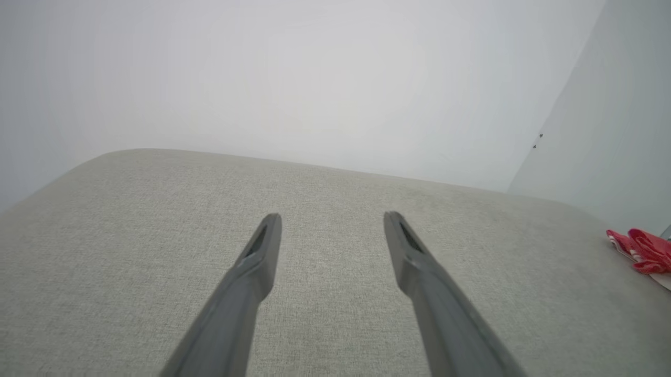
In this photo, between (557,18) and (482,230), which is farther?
(557,18)

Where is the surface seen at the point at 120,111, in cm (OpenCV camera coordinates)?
(-49.4, -16.0, 58.1)

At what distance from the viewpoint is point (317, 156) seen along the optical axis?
0.695 meters

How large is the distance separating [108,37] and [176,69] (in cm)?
14.0

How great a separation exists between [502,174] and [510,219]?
0.428 meters

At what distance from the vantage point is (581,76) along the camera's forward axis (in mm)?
675

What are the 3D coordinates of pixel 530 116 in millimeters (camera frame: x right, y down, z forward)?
(552, -181, 715)

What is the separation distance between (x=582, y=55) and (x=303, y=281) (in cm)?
89.5

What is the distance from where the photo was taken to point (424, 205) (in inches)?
16.89

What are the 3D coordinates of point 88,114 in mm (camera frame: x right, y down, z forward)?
(-566, -153, 574)

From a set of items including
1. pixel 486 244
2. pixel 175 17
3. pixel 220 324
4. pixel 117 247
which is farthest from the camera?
pixel 175 17

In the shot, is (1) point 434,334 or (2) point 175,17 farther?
(2) point 175,17

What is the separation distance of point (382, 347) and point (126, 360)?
0.637ft

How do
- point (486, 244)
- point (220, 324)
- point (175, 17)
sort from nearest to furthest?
point (220, 324)
point (486, 244)
point (175, 17)

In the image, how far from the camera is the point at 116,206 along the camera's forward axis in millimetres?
315

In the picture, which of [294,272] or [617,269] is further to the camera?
[617,269]

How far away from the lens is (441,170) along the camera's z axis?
2.497ft

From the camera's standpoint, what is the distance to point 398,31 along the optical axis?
57.5 cm

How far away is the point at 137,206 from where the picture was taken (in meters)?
0.320

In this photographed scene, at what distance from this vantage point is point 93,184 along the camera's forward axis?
35.6cm

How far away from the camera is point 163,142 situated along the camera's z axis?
24.47 inches

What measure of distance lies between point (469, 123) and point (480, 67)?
14.5 cm

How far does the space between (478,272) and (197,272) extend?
31.1cm
